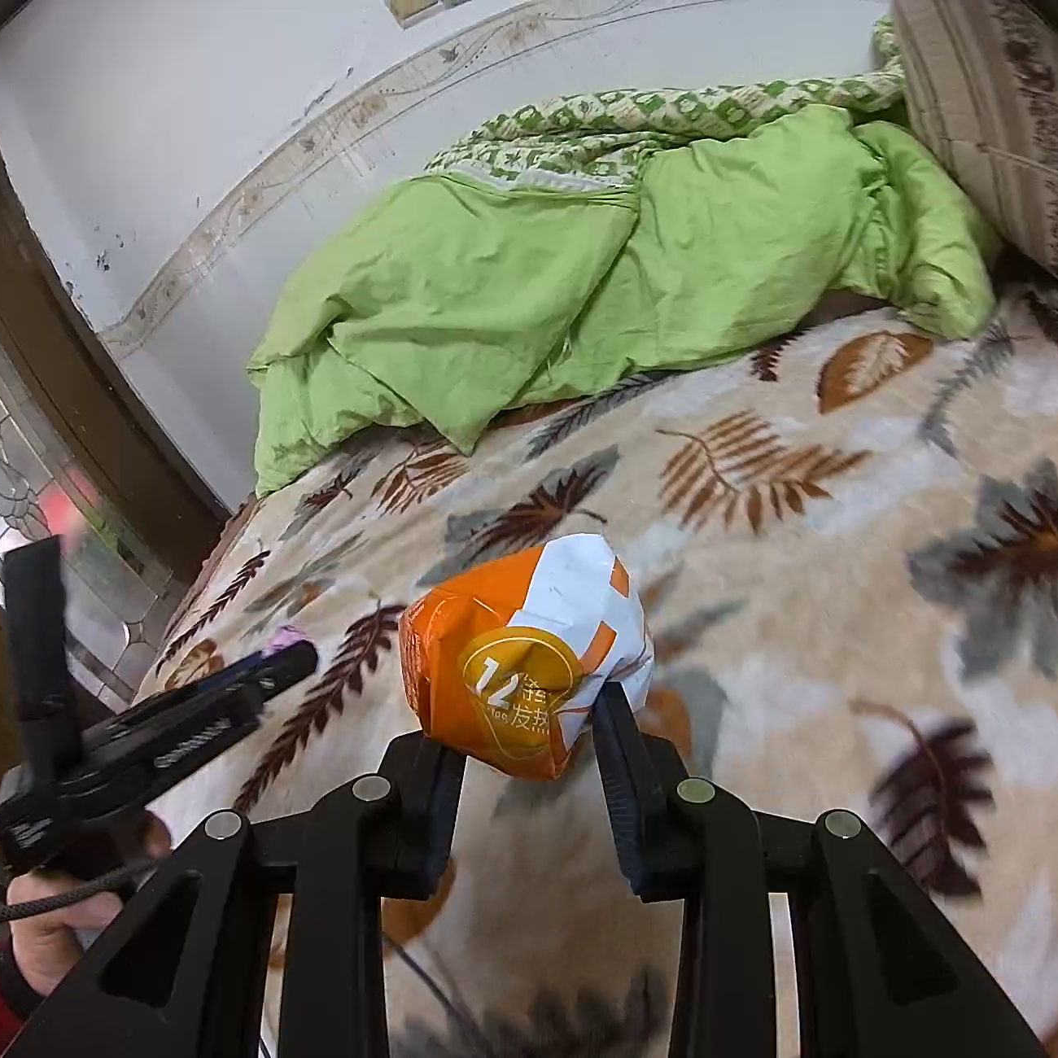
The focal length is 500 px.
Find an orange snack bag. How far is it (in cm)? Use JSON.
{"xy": [510, 648], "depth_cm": 9.7}
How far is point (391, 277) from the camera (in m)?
0.487
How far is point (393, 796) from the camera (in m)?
0.076
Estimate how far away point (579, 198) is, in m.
0.442
